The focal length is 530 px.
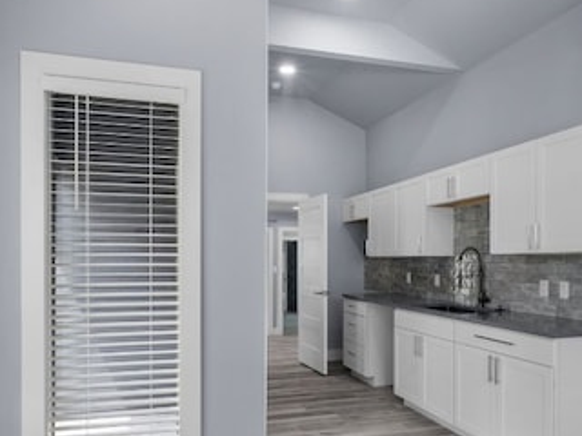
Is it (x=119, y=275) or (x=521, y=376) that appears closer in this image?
(x=119, y=275)

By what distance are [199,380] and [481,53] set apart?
3.77 m

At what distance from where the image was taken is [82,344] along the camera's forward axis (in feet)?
7.29

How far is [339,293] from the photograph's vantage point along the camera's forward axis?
263 inches

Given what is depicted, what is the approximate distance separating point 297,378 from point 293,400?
2.92 feet

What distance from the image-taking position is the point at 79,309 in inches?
87.9

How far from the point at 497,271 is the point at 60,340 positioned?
3.51 m

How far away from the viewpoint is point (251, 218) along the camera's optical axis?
2.47 meters

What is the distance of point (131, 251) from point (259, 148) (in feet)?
2.45

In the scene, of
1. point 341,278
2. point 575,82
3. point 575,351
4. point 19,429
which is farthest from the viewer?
point 341,278

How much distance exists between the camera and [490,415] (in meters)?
3.33

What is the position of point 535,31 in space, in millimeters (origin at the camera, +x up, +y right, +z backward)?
(1384, 1852, -4089)

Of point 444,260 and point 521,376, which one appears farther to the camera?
point 444,260

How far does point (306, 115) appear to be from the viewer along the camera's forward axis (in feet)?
22.6

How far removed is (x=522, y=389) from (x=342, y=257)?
3.82 m

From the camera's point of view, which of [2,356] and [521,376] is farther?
[521,376]

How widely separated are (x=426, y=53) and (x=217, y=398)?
376 centimetres

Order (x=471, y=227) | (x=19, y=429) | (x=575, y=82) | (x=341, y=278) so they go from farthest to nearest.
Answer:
1. (x=341, y=278)
2. (x=471, y=227)
3. (x=575, y=82)
4. (x=19, y=429)

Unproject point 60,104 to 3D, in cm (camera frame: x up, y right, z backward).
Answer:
(46, -96, -229)

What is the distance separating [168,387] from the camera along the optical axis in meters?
2.30

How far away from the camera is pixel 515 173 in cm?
372

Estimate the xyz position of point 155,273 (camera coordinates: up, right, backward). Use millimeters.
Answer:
(-255, -597, -2328)

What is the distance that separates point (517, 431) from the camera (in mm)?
3077
